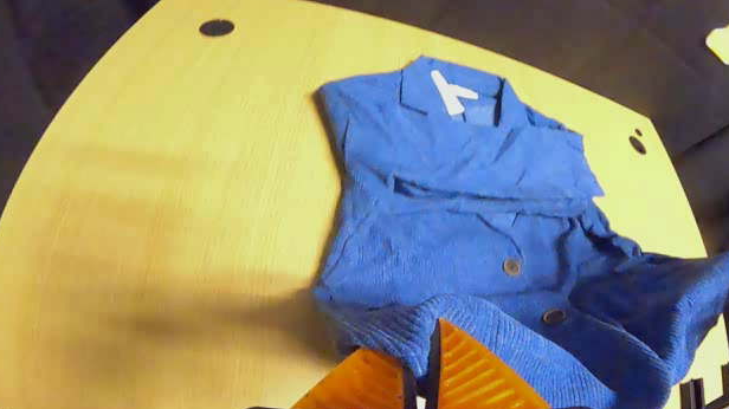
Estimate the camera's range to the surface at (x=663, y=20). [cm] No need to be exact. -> Depth: 44 centimetres.
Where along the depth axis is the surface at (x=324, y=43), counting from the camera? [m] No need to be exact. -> Roughly 0.56 metres.
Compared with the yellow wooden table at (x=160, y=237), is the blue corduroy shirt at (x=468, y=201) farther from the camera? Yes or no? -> yes
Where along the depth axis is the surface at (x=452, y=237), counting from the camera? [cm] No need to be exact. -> Somewhere near 41 centimetres.
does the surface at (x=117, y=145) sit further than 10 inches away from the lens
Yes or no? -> yes
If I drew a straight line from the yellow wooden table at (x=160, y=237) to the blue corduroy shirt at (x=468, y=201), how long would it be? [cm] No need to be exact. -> Roughly 35 centimetres.
